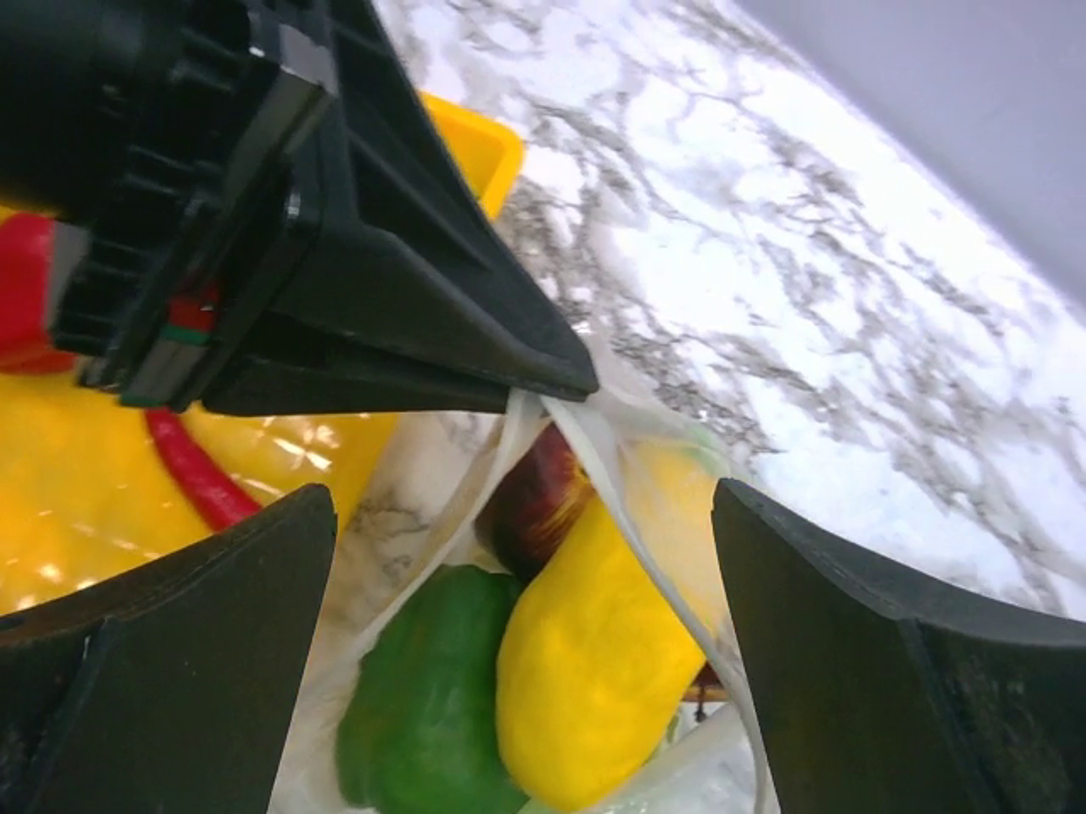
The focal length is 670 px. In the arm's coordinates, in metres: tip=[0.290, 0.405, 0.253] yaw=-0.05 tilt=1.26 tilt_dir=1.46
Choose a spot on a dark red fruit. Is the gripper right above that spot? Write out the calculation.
Dark red fruit: at (543, 492)
Going straight down, the gripper lands at: (475, 572)
Offset right in the image ≈ 0.023 m
Offset up in the image ≈ 0.027 m
Image right, in the arm's axes = (cos(yaw), sin(yaw)) = (cos(-0.05), sin(-0.05)) = (0.999, -0.050)
Image up, in the arm's axes = (-sin(yaw), cos(yaw)) = (0.050, 0.999)
Move = offset right * image right + offset up * image up = 0.023 * (0.999, -0.050) + 0.027 * (0.050, 0.999) = (0.024, 0.026) m
New position = tip + move = (0.290, 0.405) + (0.024, 0.026) = (0.314, 0.431) m
Length of the move = sqrt(0.024^2 + 0.026^2) = 0.035 m
Lined up (within 0.02 m)? 0.035 >= 0.02, so no
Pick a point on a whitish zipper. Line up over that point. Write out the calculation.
Whitish zipper: at (603, 475)
Going straight down, the gripper lands at: (475, 572)
Offset right in the image ≈ 0.023 m
Offset up in the image ≈ 0.010 m
Image right, in the arm's axes = (cos(yaw), sin(yaw)) = (cos(-0.05), sin(-0.05)) = (0.999, -0.050)
Image up, in the arm's axes = (-sin(yaw), cos(yaw)) = (0.050, 0.999)
Move = offset right * image right + offset up * image up = 0.023 * (0.999, -0.050) + 0.010 * (0.050, 0.999) = (0.023, 0.009) m
New position = tip + move = (0.290, 0.405) + (0.023, 0.009) = (0.313, 0.414) m
Length of the move = sqrt(0.023^2 + 0.009^2) = 0.025 m
Lined up already (within 0.02 m)? 0.025 >= 0.02, so no
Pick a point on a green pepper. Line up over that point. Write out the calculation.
Green pepper: at (426, 714)
Going straight down, the gripper lands at: (475, 572)
Offset right in the image ≈ -0.016 m
Offset up in the image ≈ -0.048 m
Image right, in the arm's axes = (cos(yaw), sin(yaw)) = (cos(-0.05), sin(-0.05)) = (0.999, -0.050)
Image up, in the arm's axes = (-sin(yaw), cos(yaw)) = (0.050, 0.999)
Move = offset right * image right + offset up * image up = -0.016 * (0.999, -0.050) + (-0.048) * (0.050, 0.999) = (-0.018, -0.047) m
New position = tip + move = (0.290, 0.405) + (-0.018, -0.047) = (0.272, 0.358) m
Length of the move = sqrt((-0.018)^2 + (-0.047)^2) = 0.050 m
Lined up already (within 0.02 m)? 0.050 >= 0.02, so no
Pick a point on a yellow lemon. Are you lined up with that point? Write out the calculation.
Yellow lemon: at (603, 652)
Going straight down, the gripper lands at: (475, 572)
Offset right in the image ≈ 0.035 m
Offset up in the image ≈ -0.030 m
Image right, in the arm's axes = (cos(yaw), sin(yaw)) = (cos(-0.05), sin(-0.05)) = (0.999, -0.050)
Image up, in the arm's axes = (-sin(yaw), cos(yaw)) = (0.050, 0.999)
Move = offset right * image right + offset up * image up = 0.035 * (0.999, -0.050) + (-0.030) * (0.050, 0.999) = (0.033, -0.032) m
New position = tip + move = (0.290, 0.405) + (0.033, -0.032) = (0.323, 0.373) m
Length of the move = sqrt(0.033^2 + (-0.032)^2) = 0.046 m
Lined up (within 0.02 m)? 0.046 >= 0.02, so no
